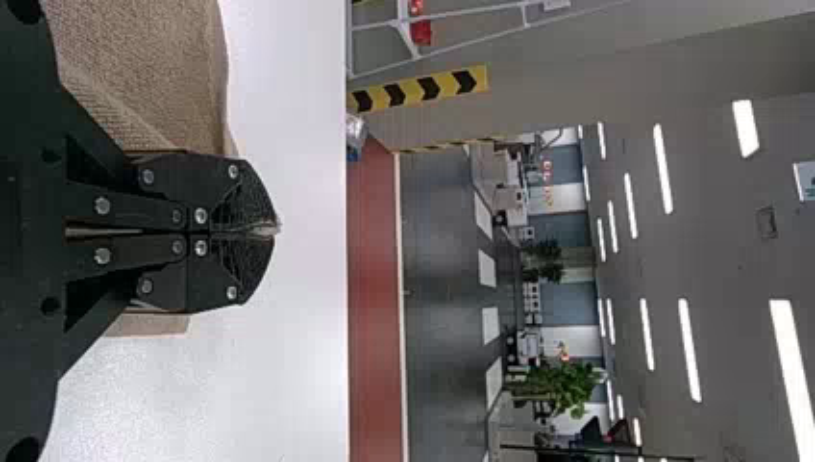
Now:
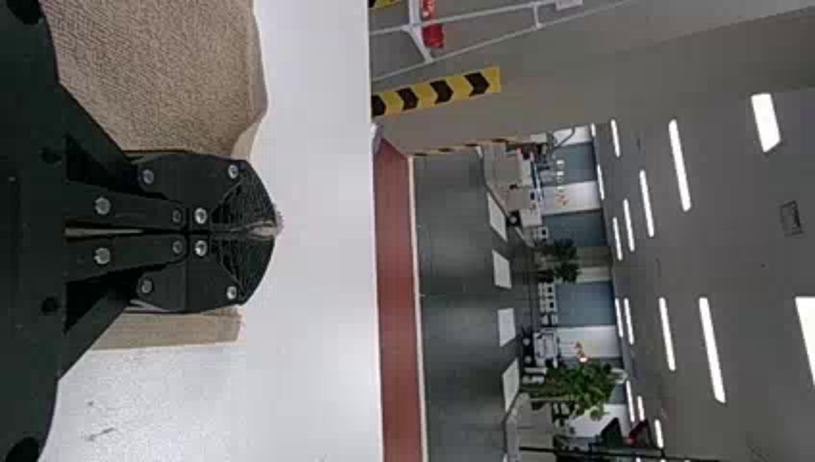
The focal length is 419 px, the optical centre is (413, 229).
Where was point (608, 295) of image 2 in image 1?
[591, 295]
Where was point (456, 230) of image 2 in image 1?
[442, 228]
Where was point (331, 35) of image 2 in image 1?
[304, 22]
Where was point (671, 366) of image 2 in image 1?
[650, 366]
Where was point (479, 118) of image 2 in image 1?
[466, 116]
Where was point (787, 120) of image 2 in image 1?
[765, 127]
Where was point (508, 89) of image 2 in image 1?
[495, 88]
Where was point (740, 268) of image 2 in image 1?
[719, 271]
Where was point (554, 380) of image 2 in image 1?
[537, 378]
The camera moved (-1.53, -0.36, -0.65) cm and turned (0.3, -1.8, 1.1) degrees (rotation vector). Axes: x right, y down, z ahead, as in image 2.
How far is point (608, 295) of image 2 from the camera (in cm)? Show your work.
In image 1: (591, 295)
Lens distortion: small
Corrected for the turn = (591, 295) rotated by (-0.3, 1.8, -1.1) degrees = (608, 295)
Disparity in x = 608 - 608 = 0 px, too small to triangulate
Depth ≈ 1204.0 cm
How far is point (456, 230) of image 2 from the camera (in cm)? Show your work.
In image 1: (442, 228)
Lens distortion: small
Corrected for the turn = (442, 228) rotated by (-0.3, 1.8, -1.1) degrees = (455, 230)
Disparity in x = 455 - 456 = -1 px, too small to triangulate
Depth ≈ 436.4 cm
